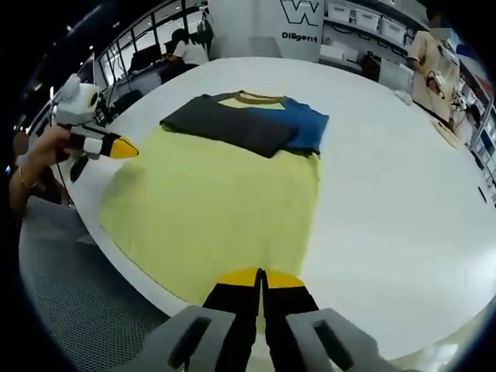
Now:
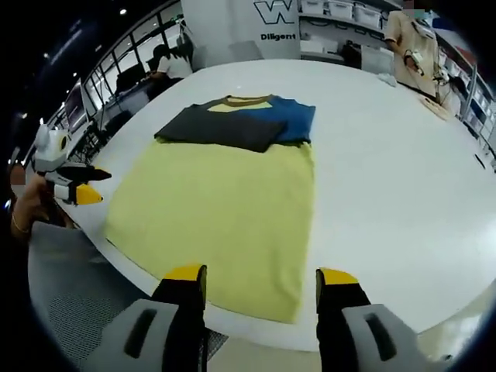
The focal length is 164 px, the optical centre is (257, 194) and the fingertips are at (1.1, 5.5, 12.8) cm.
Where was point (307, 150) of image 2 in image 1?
[315, 161]
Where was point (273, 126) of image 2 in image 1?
[284, 131]
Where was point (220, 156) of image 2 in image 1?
[225, 155]
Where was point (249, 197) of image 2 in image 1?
[250, 203]
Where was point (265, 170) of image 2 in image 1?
[269, 175]
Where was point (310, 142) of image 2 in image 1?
[319, 154]
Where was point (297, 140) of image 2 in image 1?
[307, 150]
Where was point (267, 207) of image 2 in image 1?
[267, 216]
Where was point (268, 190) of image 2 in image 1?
[270, 198]
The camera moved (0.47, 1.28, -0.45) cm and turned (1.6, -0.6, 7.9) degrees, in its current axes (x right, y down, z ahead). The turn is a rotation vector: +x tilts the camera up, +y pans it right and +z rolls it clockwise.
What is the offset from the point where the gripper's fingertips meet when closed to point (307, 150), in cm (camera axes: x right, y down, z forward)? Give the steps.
In image 1: (315, 161)
Lens distortion: small
Corrected for the turn = (315, 161) rotated by (-1.6, 0.6, -7.9) degrees = (312, 158)
Shift in y = 158 - 150 = 8 px, too small to triangulate
Estimated depth ≈ 22.9 cm
Right of the camera ≈ 7.4 cm
Down from the camera ≈ -6.5 cm
Offset = (right, down, depth) - fingertips = (7.4, -6.5, 22.9) - (1.1, 5.5, 12.8) = (6.3, -12.0, 10.1) cm
If I closed now, would that point be between the fingertips? no
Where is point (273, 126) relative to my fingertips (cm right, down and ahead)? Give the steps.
In image 1: (284, 131)
Lens distortion: small
Corrected for the turn = (284, 131) rotated by (-1.6, 0.6, -7.9) degrees = (277, 133)
Shift in y = 133 - 126 = 7 px, too small to triangulate
Estimated depth ≈ 27.2 cm
Right of the camera ≈ 2.9 cm
Down from the camera ≈ -12.0 cm
Offset = (right, down, depth) - fingertips = (2.9, -12.0, 27.2) - (1.1, 5.5, 12.8) = (1.8, -17.5, 14.4) cm
If I closed now, would that point be between the fingertips? no
